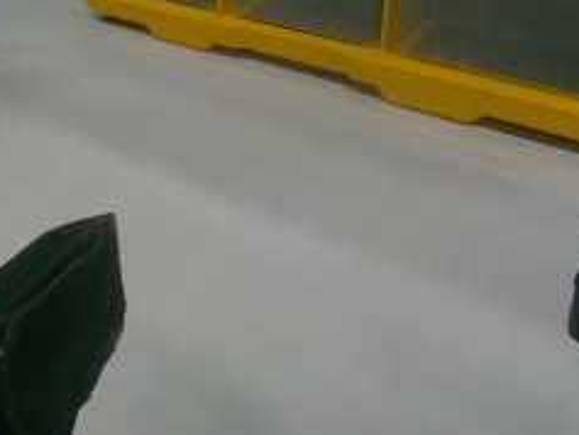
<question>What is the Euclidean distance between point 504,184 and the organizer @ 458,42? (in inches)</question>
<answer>Point 504,184 and the organizer @ 458,42 are 3.4 in apart.</answer>
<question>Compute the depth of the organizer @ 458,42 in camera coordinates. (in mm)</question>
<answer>In this image, the depth of the organizer @ 458,42 is roughly 285 mm.</answer>
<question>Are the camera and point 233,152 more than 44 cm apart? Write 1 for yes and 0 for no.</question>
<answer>0</answer>
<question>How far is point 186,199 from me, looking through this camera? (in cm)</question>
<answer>Relative to the camera, point 186,199 sits at a depth of 25.2 cm.</answer>
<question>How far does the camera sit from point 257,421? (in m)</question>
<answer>From where the picture was taken, point 257,421 is about 0.167 m away.</answer>
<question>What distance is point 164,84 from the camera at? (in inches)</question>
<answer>The z-distance from the camera to point 164,84 is 13.3 in.</answer>
